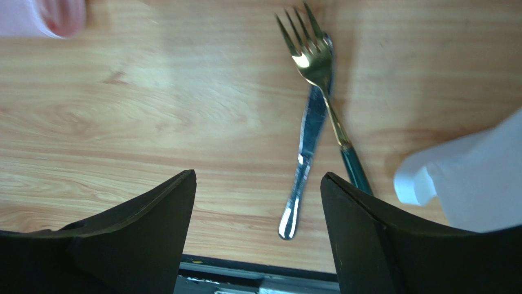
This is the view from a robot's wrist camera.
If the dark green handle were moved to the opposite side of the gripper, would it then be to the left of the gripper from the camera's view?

Yes.

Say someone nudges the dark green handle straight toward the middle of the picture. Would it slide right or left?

Left.

